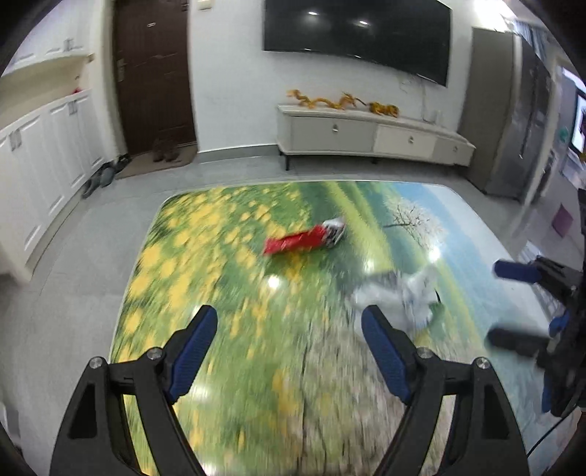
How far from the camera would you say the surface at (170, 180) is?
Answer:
About 1.36 metres from the camera.
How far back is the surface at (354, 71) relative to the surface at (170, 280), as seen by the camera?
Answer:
1.00 metres, approximately.
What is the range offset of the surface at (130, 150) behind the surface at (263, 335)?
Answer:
By about 1.60 metres.
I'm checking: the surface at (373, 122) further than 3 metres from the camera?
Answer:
No.
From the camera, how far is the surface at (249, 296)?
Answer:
It's 0.21 metres away.
